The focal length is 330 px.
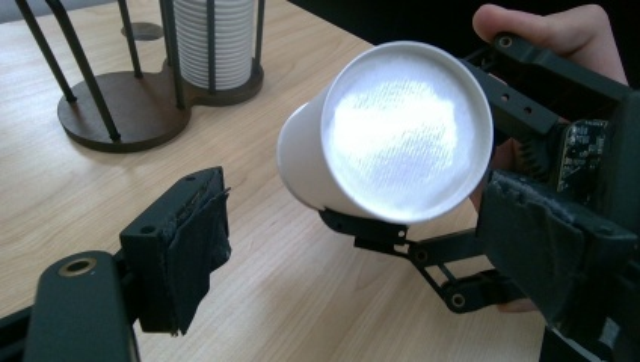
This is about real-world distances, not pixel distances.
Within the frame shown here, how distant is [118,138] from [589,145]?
1.006 feet

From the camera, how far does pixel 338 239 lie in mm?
261

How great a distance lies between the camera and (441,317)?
232 millimetres

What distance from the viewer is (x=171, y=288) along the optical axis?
0.228 ft

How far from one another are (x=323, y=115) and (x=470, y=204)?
0.269m

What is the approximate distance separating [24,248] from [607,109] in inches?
12.81

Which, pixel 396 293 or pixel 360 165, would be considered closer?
pixel 360 165

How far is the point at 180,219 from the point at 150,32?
0.427 m

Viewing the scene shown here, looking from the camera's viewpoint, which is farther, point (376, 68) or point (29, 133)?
point (29, 133)

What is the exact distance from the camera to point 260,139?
319 mm

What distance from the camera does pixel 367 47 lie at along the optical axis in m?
0.496

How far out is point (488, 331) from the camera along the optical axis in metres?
0.232

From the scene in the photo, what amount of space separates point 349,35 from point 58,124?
1.319 ft

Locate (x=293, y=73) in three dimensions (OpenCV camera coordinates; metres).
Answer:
(-0.033, -0.136, 0.410)

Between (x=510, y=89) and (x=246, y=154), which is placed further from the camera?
(x=246, y=154)

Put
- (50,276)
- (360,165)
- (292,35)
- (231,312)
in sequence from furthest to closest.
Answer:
(292,35) → (231,312) → (360,165) → (50,276)

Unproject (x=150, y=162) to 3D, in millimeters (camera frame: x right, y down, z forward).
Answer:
(-143, -16, 275)

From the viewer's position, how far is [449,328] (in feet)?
0.748

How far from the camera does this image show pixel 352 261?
24.9 centimetres

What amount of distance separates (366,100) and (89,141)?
26.1 cm

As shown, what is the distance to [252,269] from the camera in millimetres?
230

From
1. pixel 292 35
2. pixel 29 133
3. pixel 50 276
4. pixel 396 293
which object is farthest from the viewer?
pixel 292 35

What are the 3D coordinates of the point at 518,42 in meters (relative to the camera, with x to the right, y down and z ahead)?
(0.087, -0.061, 0.143)
